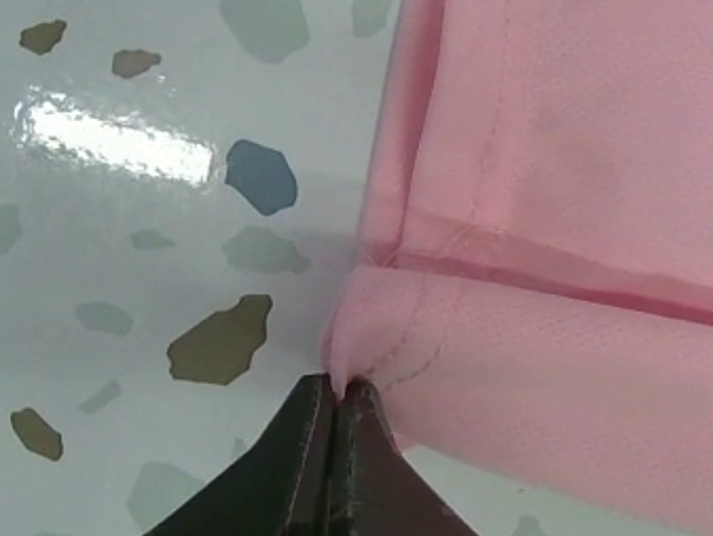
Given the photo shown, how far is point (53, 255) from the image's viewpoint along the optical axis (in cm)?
16.4

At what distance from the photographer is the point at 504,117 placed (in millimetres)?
155

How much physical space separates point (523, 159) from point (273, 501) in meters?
0.091

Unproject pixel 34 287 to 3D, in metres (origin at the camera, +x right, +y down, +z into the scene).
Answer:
(-0.064, 0.004, 0.166)

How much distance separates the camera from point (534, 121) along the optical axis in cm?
15.5

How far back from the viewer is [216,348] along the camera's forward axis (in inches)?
6.78

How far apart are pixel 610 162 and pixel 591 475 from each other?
0.071 metres

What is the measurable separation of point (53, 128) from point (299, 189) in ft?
0.154

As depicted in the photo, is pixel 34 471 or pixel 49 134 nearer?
pixel 49 134

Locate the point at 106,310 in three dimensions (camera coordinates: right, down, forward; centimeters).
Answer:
(-5.0, 0.9, 16.9)

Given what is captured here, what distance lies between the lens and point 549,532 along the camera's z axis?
0.630 ft

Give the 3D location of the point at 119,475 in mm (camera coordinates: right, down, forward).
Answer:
(-52, 46, 183)

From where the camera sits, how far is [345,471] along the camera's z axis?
0.327 ft

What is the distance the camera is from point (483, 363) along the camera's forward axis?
16.7 centimetres

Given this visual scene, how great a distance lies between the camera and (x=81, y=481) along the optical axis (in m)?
0.184

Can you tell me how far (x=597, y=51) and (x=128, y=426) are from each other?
0.123 metres

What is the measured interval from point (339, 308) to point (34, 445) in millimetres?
74

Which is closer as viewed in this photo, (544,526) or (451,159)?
(451,159)

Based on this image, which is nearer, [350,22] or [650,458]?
[350,22]

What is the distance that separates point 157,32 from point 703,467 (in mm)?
146

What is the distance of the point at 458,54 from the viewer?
0.149 meters
